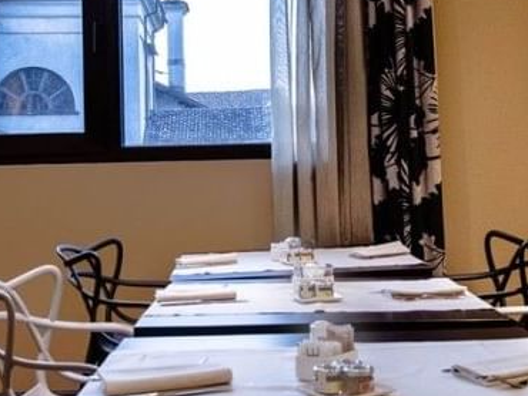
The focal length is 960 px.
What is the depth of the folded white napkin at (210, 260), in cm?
328.3
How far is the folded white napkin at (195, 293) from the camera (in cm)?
252.5
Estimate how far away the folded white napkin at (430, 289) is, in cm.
252.0
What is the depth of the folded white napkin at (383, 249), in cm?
349.8
